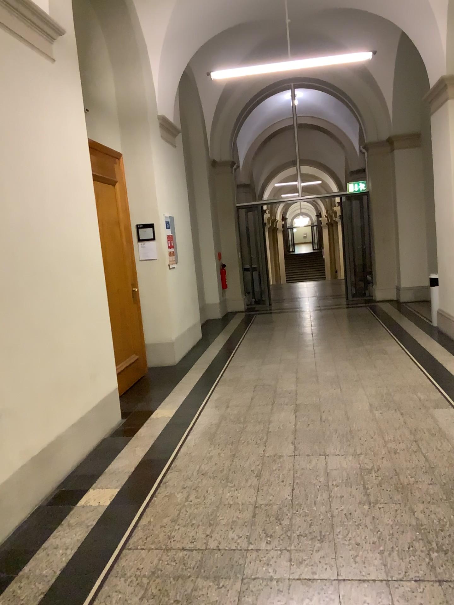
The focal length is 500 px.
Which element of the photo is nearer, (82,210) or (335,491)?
(335,491)

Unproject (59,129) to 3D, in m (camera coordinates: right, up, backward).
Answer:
(-1.16, 1.15, -3.50)

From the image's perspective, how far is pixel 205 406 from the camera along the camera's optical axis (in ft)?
14.5

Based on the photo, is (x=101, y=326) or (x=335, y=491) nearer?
(x=335, y=491)

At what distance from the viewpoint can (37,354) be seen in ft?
10.0

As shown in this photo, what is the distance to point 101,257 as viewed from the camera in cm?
467

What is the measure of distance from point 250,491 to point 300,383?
2075mm

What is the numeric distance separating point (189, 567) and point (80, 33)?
12.7 ft

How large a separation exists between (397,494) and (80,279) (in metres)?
2.53

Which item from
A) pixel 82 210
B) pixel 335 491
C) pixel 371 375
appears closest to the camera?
pixel 335 491

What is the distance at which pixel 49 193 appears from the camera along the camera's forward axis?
331cm

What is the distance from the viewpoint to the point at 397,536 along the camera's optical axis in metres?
2.33

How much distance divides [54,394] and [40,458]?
1.34ft

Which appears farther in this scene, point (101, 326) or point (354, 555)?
point (101, 326)

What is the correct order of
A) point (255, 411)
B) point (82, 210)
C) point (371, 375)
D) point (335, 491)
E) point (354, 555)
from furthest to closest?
1. point (371, 375)
2. point (255, 411)
3. point (82, 210)
4. point (335, 491)
5. point (354, 555)

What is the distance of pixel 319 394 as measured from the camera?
14.6 feet

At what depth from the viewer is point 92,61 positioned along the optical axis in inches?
166

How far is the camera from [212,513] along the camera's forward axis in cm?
268

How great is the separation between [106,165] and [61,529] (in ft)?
9.33

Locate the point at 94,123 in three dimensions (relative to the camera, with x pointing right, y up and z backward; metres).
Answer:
(-1.09, 1.44, -4.19)

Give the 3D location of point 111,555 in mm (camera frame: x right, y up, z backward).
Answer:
(-544, -1230, -2385)

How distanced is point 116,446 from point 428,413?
234 cm

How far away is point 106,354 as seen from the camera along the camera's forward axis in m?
4.05
